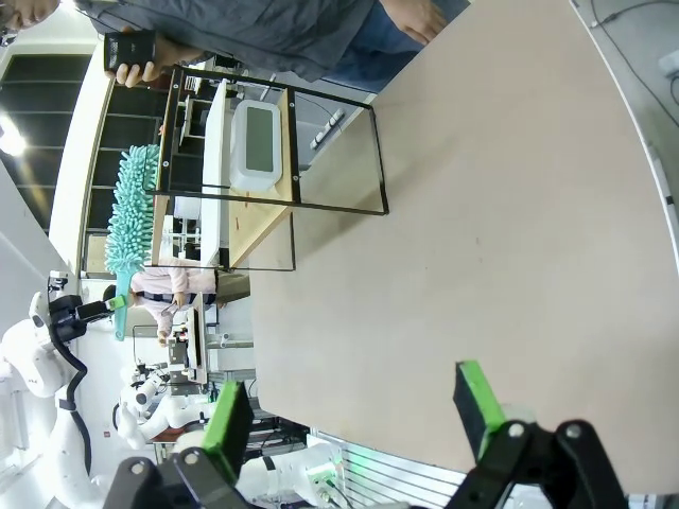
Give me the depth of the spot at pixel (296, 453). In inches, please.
Looks like 40.0 in.
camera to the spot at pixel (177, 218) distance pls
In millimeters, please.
Roughly 5072 mm.
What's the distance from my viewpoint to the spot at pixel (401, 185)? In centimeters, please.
56.2 cm.
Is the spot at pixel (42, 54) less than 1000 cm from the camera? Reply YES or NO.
YES
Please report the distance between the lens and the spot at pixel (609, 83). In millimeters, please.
It's roughly 267 mm from the lens.
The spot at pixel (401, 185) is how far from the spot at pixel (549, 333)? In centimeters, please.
Roughly 31.3 cm in a straight line.
